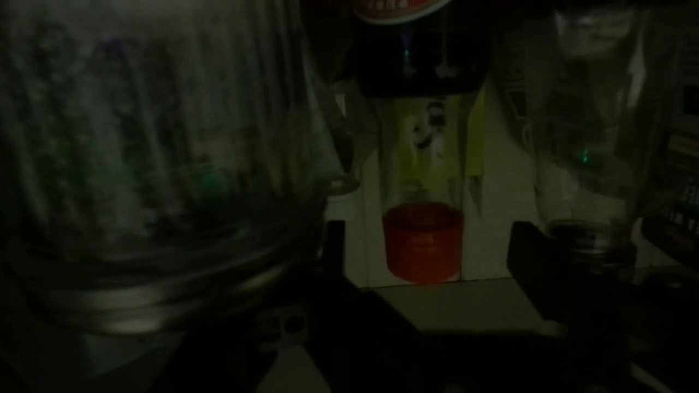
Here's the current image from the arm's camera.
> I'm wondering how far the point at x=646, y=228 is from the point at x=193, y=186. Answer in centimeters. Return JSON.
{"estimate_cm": 36.5}
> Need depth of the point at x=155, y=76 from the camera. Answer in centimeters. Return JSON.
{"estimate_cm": 7.1}
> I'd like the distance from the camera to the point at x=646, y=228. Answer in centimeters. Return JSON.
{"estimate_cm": 32.5}
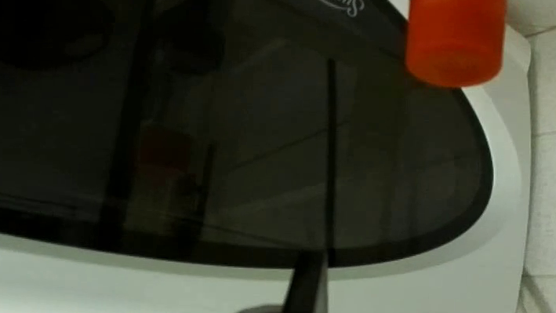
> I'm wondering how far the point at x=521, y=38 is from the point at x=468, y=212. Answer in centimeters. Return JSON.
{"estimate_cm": 15.0}
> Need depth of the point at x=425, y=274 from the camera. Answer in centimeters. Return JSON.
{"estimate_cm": 29.8}
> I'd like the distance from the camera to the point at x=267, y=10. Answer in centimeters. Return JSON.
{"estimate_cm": 28.3}
